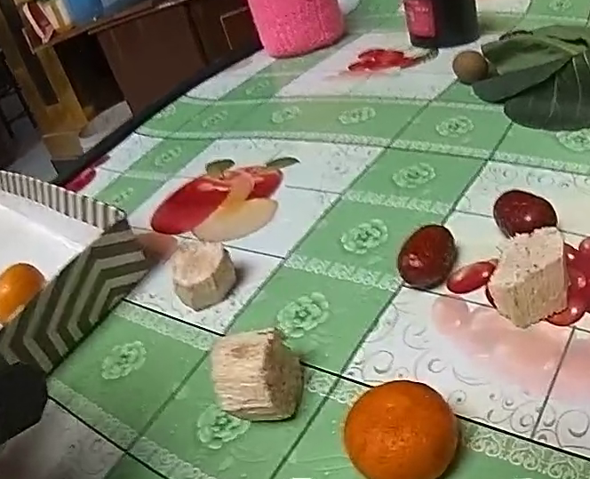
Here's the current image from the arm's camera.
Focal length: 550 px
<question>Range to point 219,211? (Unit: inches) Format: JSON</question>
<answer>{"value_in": 11.6}</answer>
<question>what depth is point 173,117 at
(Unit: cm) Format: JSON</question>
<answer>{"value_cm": 44.3}</answer>
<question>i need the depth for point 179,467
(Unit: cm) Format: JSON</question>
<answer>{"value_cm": 17.1}</answer>
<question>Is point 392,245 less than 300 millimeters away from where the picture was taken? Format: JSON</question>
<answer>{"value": true}</answer>
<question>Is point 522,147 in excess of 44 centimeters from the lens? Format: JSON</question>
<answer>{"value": false}</answer>
